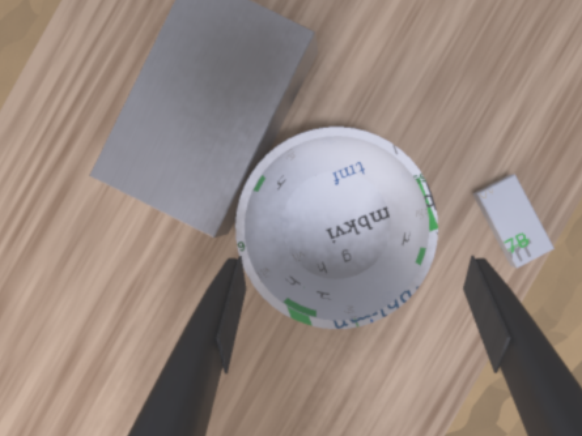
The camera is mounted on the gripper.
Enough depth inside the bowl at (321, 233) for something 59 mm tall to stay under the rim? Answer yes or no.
no

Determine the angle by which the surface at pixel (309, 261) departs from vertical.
89 deg

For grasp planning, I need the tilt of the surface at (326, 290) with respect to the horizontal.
52 deg

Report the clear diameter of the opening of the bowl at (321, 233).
99 mm

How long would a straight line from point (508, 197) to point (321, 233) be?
115 mm

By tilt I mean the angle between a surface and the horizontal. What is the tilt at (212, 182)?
0 deg

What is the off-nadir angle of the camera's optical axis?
6 deg

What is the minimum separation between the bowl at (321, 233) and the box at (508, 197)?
40 mm

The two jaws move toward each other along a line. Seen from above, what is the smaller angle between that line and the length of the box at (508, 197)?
62 deg

